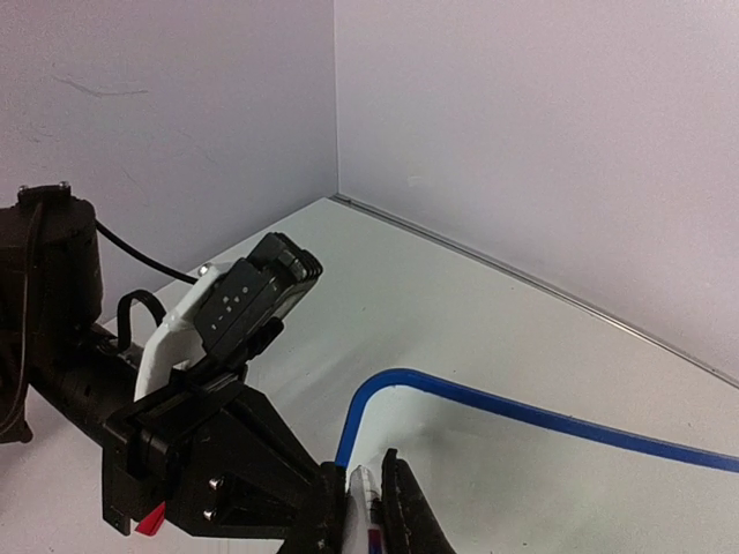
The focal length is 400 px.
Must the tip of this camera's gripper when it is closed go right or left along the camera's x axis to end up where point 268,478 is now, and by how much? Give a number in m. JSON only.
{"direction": "left", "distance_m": 0.040}

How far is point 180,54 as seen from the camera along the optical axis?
15.66 inches

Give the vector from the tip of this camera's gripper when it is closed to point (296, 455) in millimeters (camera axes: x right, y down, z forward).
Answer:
(-31, 28, 70)

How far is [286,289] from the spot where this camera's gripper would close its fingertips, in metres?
0.072

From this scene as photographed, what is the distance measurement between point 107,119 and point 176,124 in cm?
9.2

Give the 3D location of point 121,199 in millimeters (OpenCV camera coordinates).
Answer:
(-294, -98, 423)

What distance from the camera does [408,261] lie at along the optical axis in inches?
21.34

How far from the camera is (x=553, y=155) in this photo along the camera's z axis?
43.6 centimetres

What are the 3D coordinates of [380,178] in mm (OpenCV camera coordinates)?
(32, -167, 650)

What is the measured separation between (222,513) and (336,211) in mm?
544

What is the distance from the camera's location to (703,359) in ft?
1.271

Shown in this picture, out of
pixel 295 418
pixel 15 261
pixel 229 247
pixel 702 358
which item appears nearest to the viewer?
pixel 15 261

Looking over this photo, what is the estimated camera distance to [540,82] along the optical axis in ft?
1.313

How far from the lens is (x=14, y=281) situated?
0.125 meters

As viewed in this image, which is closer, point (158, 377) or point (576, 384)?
point (158, 377)

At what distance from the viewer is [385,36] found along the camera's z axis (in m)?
0.504

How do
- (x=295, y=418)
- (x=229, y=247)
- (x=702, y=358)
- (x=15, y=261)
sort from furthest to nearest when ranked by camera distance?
(x=229, y=247)
(x=702, y=358)
(x=295, y=418)
(x=15, y=261)

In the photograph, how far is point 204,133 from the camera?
0.476 metres

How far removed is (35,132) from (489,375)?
548mm

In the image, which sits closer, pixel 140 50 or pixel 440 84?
pixel 140 50

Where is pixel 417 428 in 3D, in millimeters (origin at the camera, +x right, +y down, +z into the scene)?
(22, 59, 147)

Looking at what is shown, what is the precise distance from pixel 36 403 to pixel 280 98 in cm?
52.3

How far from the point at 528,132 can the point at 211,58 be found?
1.349 feet

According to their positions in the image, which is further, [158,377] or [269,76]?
[269,76]

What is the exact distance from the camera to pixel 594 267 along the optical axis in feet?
1.522

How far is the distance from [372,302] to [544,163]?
27.9cm

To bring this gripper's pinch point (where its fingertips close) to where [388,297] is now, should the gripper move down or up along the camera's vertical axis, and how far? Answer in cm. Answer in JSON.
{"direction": "up", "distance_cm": 2.8}
